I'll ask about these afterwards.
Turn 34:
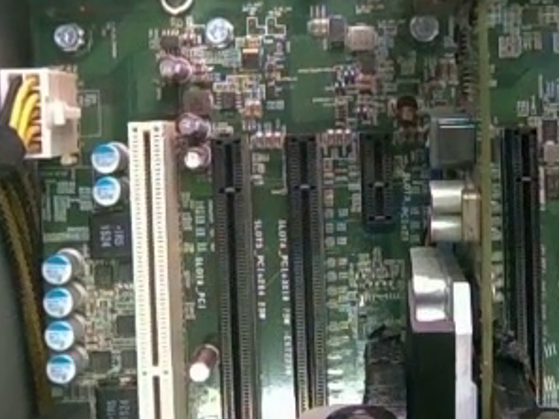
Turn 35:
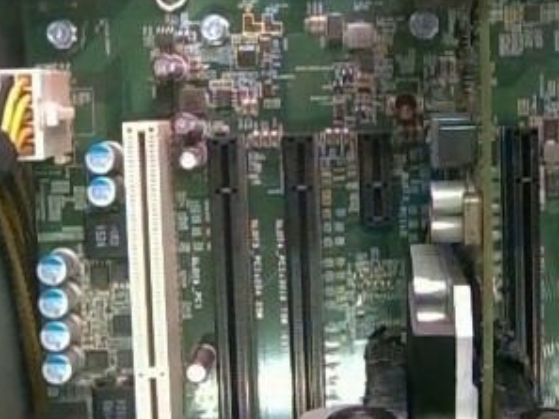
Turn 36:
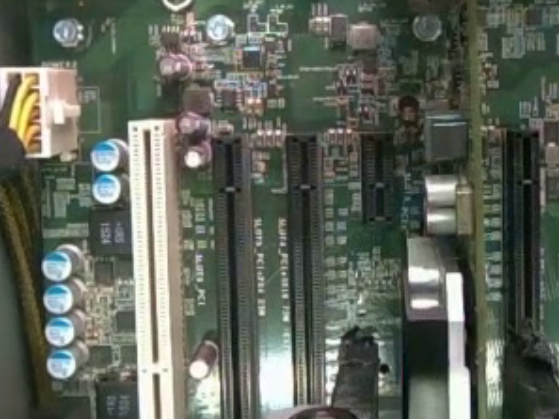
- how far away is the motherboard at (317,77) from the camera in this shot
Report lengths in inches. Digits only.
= 8.2
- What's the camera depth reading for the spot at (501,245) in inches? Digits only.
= 8.2
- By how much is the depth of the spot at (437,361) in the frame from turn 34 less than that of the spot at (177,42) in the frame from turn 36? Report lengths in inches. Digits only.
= 3.0
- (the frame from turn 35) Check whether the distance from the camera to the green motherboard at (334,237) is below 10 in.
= yes
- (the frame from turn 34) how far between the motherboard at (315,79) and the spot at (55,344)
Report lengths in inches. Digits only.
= 4.0
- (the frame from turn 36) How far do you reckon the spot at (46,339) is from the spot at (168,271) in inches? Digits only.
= 1.6
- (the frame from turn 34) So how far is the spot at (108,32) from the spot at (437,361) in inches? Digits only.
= 5.3
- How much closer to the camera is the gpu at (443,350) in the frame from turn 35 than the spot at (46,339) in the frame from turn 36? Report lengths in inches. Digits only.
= 3.5
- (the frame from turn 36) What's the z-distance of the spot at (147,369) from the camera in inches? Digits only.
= 8.4
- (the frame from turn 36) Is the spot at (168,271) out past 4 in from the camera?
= yes
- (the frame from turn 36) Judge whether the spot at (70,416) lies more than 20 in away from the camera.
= no
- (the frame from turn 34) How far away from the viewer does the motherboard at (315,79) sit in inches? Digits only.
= 8.3
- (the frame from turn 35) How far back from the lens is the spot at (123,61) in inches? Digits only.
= 8.3
